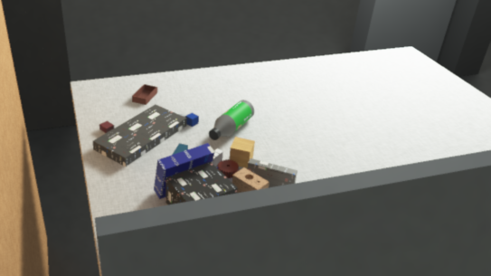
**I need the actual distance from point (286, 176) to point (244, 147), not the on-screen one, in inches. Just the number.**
5.2

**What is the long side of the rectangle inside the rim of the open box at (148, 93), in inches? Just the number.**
3.0

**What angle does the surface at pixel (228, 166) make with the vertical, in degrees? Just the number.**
89

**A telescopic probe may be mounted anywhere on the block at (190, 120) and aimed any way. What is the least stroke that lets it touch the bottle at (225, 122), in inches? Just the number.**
2.3

